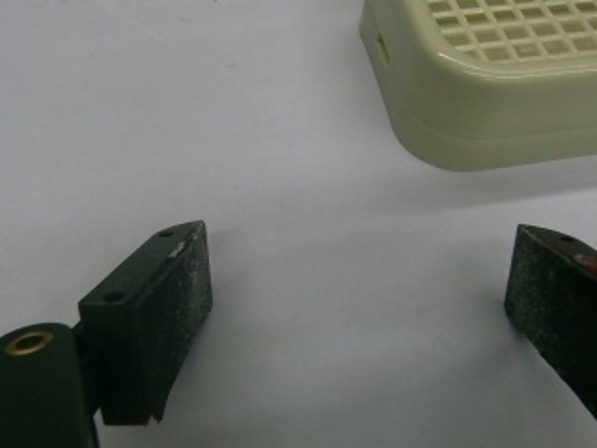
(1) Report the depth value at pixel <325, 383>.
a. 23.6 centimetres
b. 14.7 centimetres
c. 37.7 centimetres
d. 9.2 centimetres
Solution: d
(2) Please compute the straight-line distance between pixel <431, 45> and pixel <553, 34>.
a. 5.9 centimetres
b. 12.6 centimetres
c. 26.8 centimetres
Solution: a
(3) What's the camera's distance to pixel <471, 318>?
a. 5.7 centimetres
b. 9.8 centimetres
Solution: b
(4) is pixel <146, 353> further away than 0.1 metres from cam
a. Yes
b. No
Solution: b
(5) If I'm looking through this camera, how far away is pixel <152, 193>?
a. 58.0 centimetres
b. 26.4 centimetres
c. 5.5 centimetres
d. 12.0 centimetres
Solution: d
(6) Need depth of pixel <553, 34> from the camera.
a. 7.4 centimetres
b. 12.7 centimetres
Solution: b
